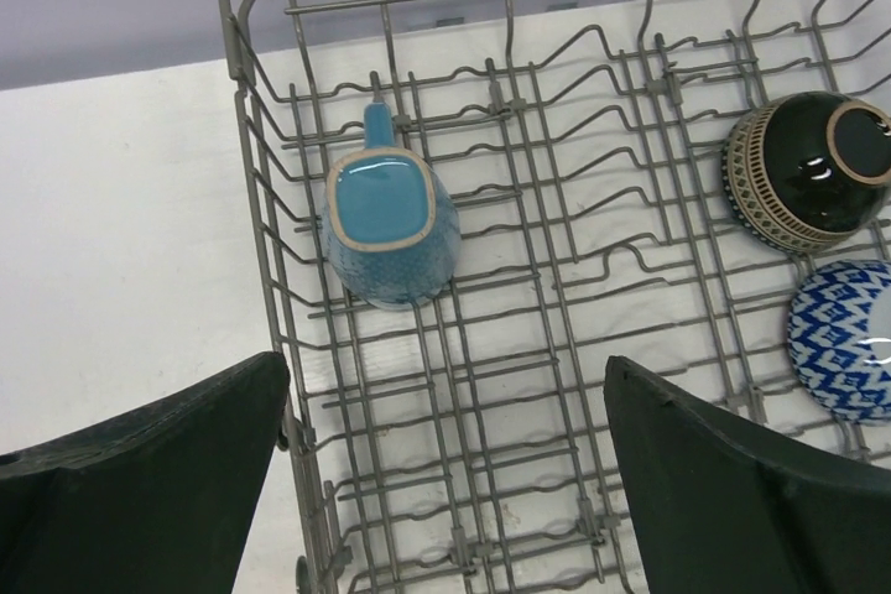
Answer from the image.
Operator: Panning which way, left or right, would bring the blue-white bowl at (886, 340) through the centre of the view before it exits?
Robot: Right
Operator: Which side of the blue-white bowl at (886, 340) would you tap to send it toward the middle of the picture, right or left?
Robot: Right
